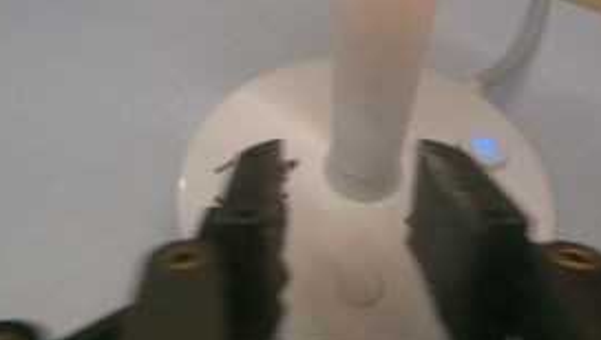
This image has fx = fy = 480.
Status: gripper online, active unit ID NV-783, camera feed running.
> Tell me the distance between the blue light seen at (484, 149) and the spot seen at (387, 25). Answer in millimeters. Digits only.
72
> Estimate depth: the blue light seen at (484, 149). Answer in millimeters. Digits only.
153
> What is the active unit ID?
NV-783
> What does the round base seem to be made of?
It seems to be made of smooth plastic.
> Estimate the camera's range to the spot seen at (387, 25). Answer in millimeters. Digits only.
99
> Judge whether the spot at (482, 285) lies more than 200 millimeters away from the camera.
no
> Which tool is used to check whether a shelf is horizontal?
A spirit level.
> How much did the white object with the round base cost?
I can't tell its price from the photo.
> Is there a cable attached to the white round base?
Yes, there is.
